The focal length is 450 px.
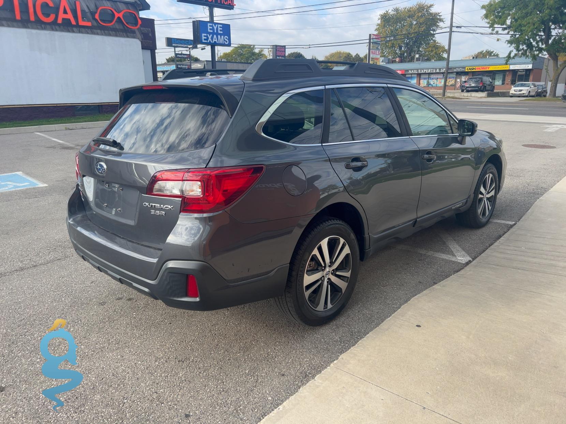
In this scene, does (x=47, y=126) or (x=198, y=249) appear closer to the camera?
(x=198, y=249)

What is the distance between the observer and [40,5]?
20.3 meters

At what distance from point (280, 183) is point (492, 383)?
5.50 ft

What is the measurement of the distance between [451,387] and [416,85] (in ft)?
9.40

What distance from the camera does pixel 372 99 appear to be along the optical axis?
3.71 meters

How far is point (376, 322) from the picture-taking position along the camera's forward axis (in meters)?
3.32

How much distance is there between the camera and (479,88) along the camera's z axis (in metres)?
49.4

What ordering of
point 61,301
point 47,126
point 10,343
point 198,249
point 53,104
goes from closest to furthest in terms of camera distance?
point 198,249, point 10,343, point 61,301, point 47,126, point 53,104

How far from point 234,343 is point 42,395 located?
45.7 inches

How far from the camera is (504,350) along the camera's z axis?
2895 millimetres

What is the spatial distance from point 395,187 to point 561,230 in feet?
9.46

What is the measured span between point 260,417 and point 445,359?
4.02 feet

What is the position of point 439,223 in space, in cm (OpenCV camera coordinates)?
(195, 15, 564)

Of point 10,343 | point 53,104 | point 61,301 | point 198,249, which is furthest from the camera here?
point 53,104

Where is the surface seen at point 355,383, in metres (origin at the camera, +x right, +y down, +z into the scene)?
(0.42, 0.98, 2.59)

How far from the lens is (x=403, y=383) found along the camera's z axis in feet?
8.48

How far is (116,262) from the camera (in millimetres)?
2861

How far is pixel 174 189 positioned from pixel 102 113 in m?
23.4

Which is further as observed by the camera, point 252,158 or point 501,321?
point 501,321

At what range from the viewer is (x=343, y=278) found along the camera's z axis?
10.9 feet

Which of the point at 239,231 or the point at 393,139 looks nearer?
the point at 239,231

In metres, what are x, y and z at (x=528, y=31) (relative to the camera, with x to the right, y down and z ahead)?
(21.95, -16.14, 40.47)

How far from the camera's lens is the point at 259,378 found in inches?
106
